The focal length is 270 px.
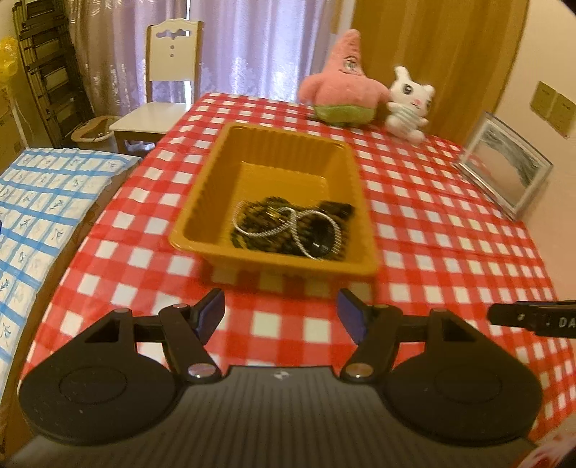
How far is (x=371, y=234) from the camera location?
11.61 inches

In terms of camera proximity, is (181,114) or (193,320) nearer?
(193,320)

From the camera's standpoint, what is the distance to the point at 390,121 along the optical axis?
1.929 feet

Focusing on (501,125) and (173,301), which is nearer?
(173,301)

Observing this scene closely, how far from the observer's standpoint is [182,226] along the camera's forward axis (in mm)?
262

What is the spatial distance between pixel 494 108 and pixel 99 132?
2081 mm

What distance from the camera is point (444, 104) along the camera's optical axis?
61.7 centimetres

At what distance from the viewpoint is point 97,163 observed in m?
0.84

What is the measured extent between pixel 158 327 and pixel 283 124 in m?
0.58

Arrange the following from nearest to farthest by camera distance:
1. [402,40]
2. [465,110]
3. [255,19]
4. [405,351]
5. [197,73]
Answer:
[405,351], [402,40], [465,110], [255,19], [197,73]

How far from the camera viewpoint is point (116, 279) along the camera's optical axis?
273mm

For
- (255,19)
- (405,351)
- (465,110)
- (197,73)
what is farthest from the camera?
(197,73)

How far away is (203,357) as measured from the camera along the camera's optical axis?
0.06 meters

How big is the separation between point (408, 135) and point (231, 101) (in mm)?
469

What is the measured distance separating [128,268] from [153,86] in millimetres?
1593

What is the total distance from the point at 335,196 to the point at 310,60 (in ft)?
4.10

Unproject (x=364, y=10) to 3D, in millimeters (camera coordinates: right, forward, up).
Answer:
(203, 476, 535)

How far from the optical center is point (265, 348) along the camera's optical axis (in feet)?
0.83

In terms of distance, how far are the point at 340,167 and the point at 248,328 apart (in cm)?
28.9

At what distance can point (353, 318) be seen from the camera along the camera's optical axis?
0.11 meters

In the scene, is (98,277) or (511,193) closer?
(98,277)

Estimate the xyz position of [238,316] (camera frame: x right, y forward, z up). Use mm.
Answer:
(-46, 273, -94)

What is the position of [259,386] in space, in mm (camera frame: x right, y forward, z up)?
(-5, 54, -36)
